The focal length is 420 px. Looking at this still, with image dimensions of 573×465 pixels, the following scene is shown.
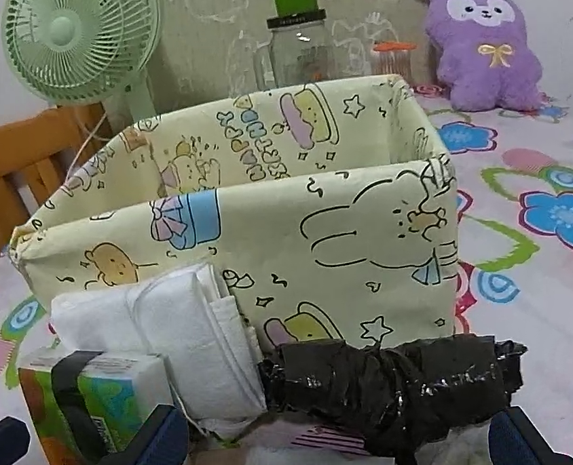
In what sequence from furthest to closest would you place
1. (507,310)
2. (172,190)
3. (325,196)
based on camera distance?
(172,190)
(507,310)
(325,196)

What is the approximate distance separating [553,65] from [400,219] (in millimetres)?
601

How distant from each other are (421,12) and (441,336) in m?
0.538

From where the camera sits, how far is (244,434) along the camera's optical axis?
0.168 meters

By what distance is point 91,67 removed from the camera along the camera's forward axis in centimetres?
42.7

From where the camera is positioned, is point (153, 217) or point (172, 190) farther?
point (172, 190)

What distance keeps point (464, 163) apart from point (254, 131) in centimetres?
18.6

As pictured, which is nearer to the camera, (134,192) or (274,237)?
(274,237)

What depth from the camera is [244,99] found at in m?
0.272

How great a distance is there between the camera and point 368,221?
14.1 centimetres

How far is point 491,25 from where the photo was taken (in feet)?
1.405

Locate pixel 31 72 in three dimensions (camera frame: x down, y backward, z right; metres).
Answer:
(-0.210, -0.425, -0.319)

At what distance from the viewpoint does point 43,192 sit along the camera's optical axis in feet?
2.497

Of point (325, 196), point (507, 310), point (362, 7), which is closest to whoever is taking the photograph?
point (325, 196)

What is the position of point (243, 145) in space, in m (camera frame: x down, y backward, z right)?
(-0.060, -0.283, -0.030)

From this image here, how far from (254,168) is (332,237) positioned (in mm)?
156

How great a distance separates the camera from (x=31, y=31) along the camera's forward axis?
15.24 inches

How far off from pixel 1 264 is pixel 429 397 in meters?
0.469

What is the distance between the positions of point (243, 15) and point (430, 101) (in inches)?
12.11

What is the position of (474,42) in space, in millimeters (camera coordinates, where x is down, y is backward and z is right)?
(-241, -435, 216)

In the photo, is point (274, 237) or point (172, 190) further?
point (172, 190)

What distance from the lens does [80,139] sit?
67.6 cm

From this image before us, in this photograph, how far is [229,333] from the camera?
14.5 centimetres
